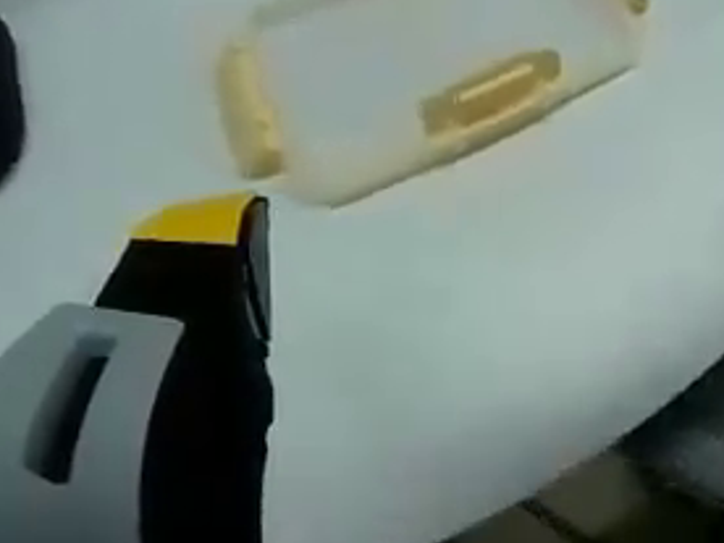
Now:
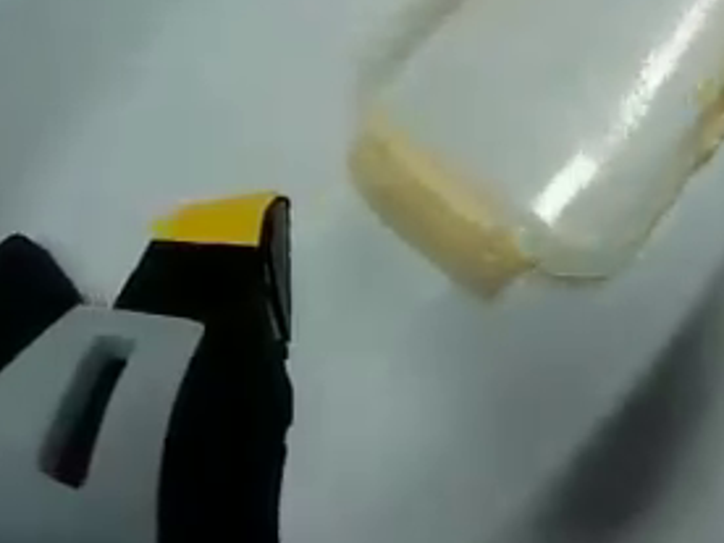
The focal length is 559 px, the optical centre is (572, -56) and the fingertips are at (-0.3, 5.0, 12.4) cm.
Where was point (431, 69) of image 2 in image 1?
[299, 35]
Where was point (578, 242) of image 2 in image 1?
[323, 177]
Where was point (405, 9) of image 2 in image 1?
out of view
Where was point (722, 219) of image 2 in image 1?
[431, 212]
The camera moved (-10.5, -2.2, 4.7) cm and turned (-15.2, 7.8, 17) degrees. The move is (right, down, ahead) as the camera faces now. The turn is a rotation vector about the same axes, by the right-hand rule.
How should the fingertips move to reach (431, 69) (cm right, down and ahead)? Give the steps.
In image 1: (299, 35)
Lens distortion: too large to triangulate
Estimated depth ≈ 18.6 cm
Right of the camera ≈ -4.9 cm
Down from the camera ≈ 4.3 cm
From the fingertips = (right, down, depth) - fingertips = (-4.9, 4.3, 18.6) - (-0.3, 5.0, 12.4) = (-4.6, -0.7, 6.2) cm
Between the fingers? no
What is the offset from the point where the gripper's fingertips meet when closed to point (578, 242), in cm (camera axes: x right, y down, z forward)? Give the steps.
In image 1: (323, 177)
Lens distortion: too large to triangulate
Estimated depth ≈ 15.4 cm
Right of the camera ≈ 0.2 cm
Down from the camera ≈ 9.2 cm
From the fingertips = (right, down, depth) - fingertips = (0.2, 9.2, 15.4) - (-0.3, 5.0, 12.4) = (0.5, 4.2, 3.0) cm
Between the fingers? no
